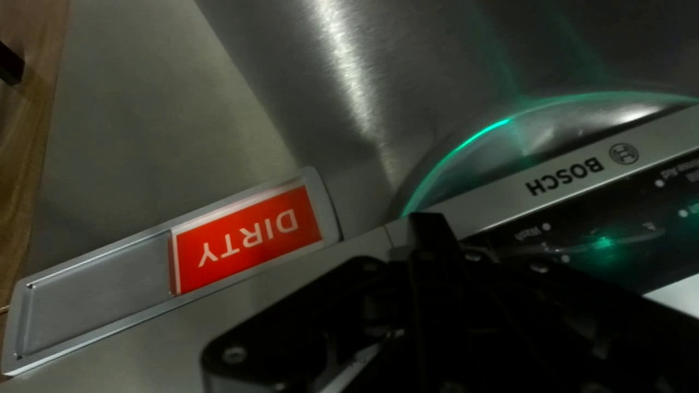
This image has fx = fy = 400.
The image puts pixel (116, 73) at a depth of 314 mm.
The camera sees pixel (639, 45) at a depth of 230 mm.
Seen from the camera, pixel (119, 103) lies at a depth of 294 mm.
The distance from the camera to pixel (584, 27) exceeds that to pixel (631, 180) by 72 mm.
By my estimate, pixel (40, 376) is 188 mm from the camera.
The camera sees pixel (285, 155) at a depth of 238 mm.
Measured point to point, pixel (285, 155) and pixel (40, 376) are 160 mm apart.
